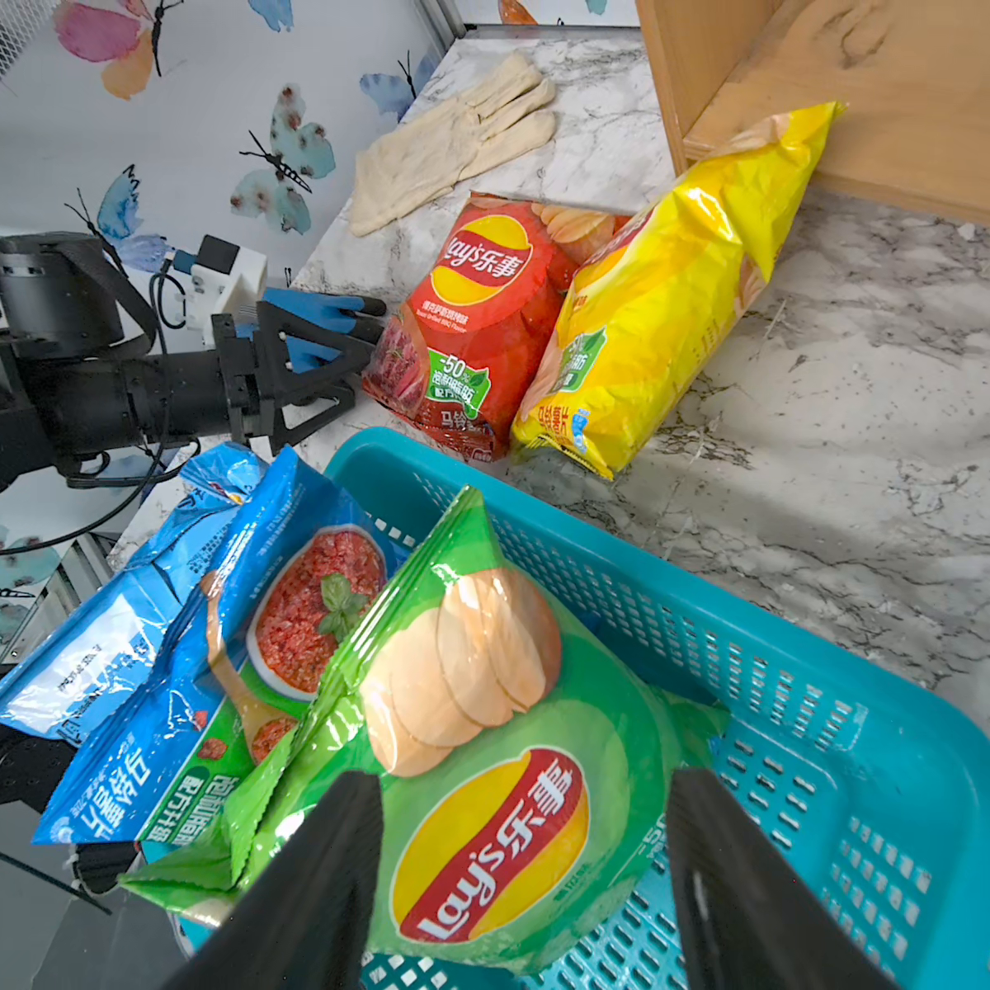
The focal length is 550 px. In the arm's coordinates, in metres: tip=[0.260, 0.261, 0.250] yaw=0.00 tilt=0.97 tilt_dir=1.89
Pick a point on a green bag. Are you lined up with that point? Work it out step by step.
Green bag: pixel (483, 822)
Going straight down, the gripper lands at: (702, 785)
Offset right in the image ≈ -0.044 m
Offset up in the image ≈ -0.008 m
Image right, in the arm's axes = (cos(yaw), sin(yaw)) = (cos(0.00), sin(0.00)) = (1.000, 0.000)
Image up, in the arm's axes = (-sin(yaw), cos(yaw)) = (0.000, 1.000)
Move = offset right · image right + offset up · image up = -0.044 · (1.000, 0.000) + (-0.008) · (0.000, 1.000) = (-0.044, -0.008) m
Target = tip + move = (0.260, 0.261) + (-0.044, -0.008) = (0.216, 0.253) m
Distance to move = √((-0.044)² + (-0.008)²) = 0.045 m
Lined up (within 0.02 m)? 0.045 ≥ 0.02, so no
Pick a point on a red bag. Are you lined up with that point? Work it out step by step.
Red bag: pixel (476, 316)
Going straight down, the gripper lands at: (702, 785)
Offset right in the image ≈ -0.104 m
Offset up in the image ≈ 0.272 m
Image right, in the arm's axes = (cos(yaw), sin(yaw)) = (cos(0.00), sin(0.00)) = (1.000, 0.000)
Image up, in the arm's axes = (-sin(yaw), cos(yaw)) = (0.000, 1.000)
Move = offset right · image right + offset up · image up = -0.104 · (1.000, 0.000) + 0.272 · (0.000, 1.000) = (-0.104, 0.272) m
Target = tip + move = (0.260, 0.261) + (-0.104, 0.272) = (0.156, 0.533) m
Distance to move = √((-0.104)² + 0.272²) = 0.291 m
Lined up (within 0.02 m)? 0.291 ≥ 0.02, so no
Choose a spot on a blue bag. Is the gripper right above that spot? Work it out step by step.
Blue bag: pixel (124, 788)
Going straight down, the gripper lands at: (702, 785)
Offset right in the image ≈ -0.176 m
Offset up in the image ≈ -0.001 m
Image right, in the arm's axes = (cos(yaw), sin(yaw)) = (cos(0.00), sin(0.00)) = (1.000, 0.000)
Image up, in the arm's axes = (-sin(yaw), cos(yaw)) = (0.000, 1.000)
Move = offset right · image right + offset up · image up = -0.176 · (1.000, 0.000) + (-0.001) · (0.000, 1.000) = (-0.176, -0.001) m
Target = tip + move = (0.260, 0.261) + (-0.176, -0.001) = (0.084, 0.260) m
Distance to move = √((-0.176)² + (-0.001)²) = 0.176 m
Lined up (within 0.02 m)? 0.176 ≥ 0.02, so no
